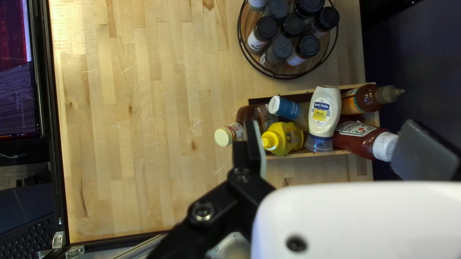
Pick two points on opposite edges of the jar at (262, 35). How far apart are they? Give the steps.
True span ≈ 4.1 cm
Edge pixels: (252, 30), (270, 40)
Span in the image = √((270 − 252)² + (40 − 30)²) = 21 px
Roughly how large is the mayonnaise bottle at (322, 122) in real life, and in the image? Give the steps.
True span ≈ 13.8 cm
Edge pixels: (319, 151), (328, 85)
Span in the image = √((328 − 319)² + (151 − 85)²) = 67 px
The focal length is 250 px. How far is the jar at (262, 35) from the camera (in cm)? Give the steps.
Distance = focal length × true span / span in the image = 250 × 4.1 / 21 = 48.8 cm
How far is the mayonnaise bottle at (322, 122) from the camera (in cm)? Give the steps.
Distance = focal length × true span / span in the image = 250 × 13.8 / 67 = 51.5 cm
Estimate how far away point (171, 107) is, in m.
0.613
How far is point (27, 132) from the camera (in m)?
0.580
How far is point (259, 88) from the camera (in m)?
0.636
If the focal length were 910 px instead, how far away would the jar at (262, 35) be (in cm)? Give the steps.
Distance = focal length × true span / span in the image = 910 × 4.1 / 21 = 177.7 cm
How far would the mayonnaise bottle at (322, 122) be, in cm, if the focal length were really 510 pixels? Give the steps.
Distance = focal length × true span / span in the image = 510 × 13.8 / 67 = 105.0 cm
